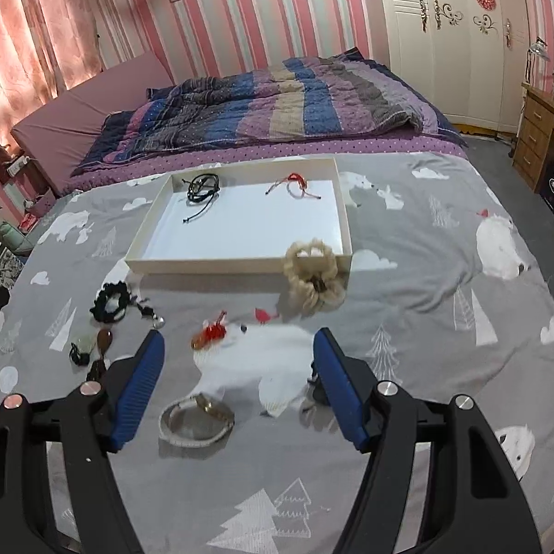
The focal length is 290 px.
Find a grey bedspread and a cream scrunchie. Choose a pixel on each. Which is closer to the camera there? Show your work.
Grey bedspread: at (450, 309), depth ≈ 27.3 cm
Cream scrunchie: at (314, 286), depth ≈ 33.3 cm
Comparison: 27.3 < 33.3
Answer: grey bedspread
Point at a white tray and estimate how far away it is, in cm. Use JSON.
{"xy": [248, 230], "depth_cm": 44.4}
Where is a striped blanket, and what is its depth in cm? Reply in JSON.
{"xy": [301, 98], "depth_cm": 140.0}
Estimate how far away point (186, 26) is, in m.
2.18
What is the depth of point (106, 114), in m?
1.82
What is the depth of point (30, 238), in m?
1.24
